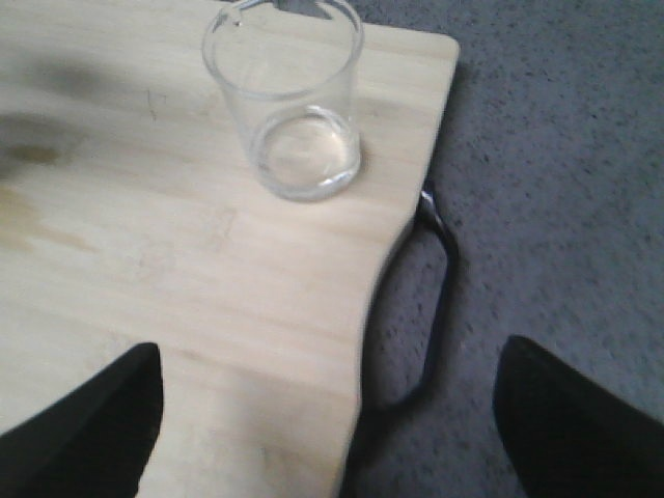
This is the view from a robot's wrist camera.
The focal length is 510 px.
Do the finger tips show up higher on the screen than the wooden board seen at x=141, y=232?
no

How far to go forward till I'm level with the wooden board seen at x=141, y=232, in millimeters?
86

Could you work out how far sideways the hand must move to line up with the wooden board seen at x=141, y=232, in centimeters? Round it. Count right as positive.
-7

